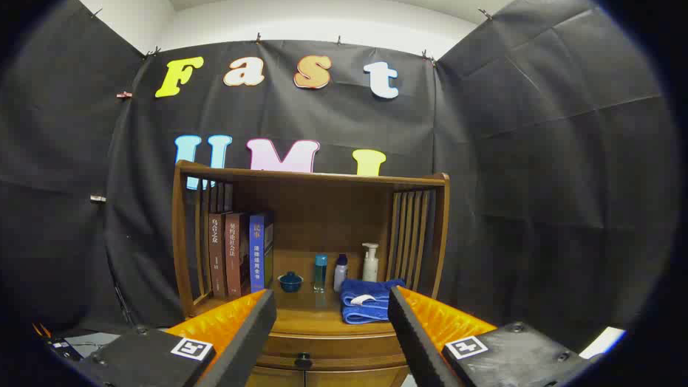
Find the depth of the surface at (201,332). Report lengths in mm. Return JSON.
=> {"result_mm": 79}
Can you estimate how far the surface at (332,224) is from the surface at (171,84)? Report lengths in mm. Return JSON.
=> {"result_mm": 932}
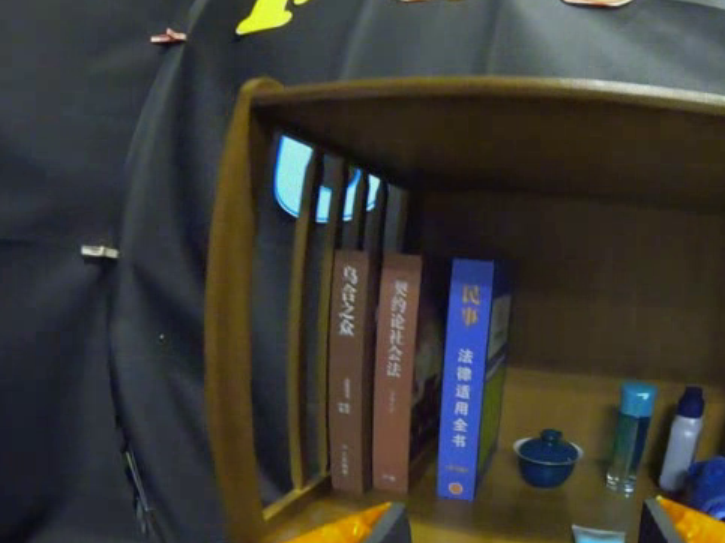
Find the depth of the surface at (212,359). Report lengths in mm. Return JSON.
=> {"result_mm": 330}
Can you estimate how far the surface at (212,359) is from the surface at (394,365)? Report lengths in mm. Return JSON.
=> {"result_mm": 197}
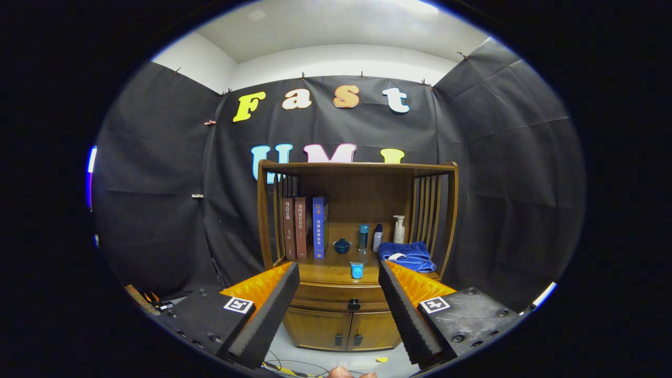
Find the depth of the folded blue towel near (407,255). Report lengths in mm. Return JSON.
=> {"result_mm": 518}
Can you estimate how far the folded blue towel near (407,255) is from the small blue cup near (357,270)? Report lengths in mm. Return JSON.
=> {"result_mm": 180}
